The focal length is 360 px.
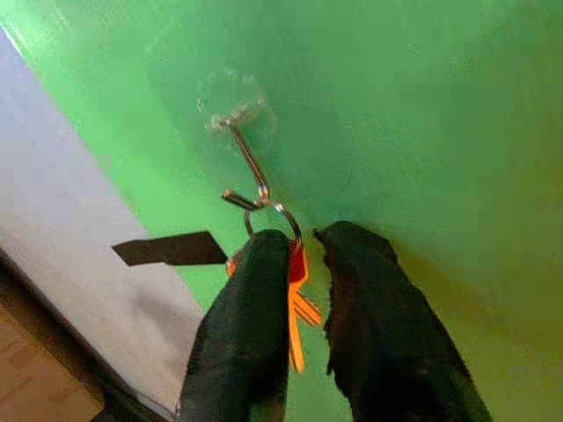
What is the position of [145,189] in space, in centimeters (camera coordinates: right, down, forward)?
(-5.8, -0.8, 15.2)

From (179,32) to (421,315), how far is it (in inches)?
3.48

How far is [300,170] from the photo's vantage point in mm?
96

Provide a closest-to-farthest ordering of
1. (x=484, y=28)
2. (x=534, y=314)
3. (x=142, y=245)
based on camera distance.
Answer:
(x=484, y=28) → (x=534, y=314) → (x=142, y=245)

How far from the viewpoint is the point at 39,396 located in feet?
1.619

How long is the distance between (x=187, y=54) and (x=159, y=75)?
0.049 ft

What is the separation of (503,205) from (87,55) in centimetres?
13.1

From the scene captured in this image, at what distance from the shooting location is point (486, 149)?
2.70 inches

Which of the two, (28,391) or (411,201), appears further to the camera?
(28,391)

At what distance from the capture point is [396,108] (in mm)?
72

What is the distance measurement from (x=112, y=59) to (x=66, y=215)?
0.165 metres

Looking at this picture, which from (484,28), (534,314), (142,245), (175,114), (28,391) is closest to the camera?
(484,28)

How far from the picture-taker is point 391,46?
0.215ft

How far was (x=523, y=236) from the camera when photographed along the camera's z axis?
0.074 m

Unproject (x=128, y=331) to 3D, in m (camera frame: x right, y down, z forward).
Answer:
(-0.142, 0.116, 0.332)

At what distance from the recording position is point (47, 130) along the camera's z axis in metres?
0.178

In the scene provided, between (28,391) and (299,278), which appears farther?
(28,391)

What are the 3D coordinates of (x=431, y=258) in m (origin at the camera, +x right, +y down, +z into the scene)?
(0.038, 0.013, 0.090)

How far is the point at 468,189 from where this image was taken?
75mm

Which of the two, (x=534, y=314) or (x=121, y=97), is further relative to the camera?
(x=121, y=97)

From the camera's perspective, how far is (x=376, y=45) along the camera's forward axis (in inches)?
2.63

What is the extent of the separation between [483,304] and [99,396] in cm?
64.7
